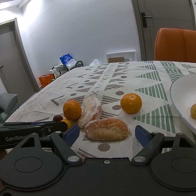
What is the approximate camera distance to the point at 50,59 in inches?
84.52

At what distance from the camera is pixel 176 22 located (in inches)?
38.61

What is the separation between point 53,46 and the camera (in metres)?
1.945

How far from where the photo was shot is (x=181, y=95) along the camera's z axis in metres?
0.171

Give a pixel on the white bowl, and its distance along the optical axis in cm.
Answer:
(183, 84), 18.4 cm

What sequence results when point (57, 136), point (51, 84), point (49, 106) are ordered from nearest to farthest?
point (57, 136) → point (49, 106) → point (51, 84)

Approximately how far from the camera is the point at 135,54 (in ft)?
4.917

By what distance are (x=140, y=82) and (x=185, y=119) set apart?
7.48 inches

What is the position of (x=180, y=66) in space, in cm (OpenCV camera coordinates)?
(29.6, -11.6, 32.0)

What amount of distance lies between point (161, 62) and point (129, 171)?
1.479 ft

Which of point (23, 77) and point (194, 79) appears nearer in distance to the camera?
point (194, 79)

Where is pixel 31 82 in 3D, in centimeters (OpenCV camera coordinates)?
(-164.3, -38.4, 241.2)

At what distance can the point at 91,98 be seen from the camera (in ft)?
0.835

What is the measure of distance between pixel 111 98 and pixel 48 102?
19.0 cm

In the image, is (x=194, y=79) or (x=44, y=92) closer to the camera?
(x=194, y=79)

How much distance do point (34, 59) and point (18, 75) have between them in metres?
0.545

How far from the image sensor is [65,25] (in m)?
1.620

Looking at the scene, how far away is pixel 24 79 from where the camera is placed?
2.256 metres
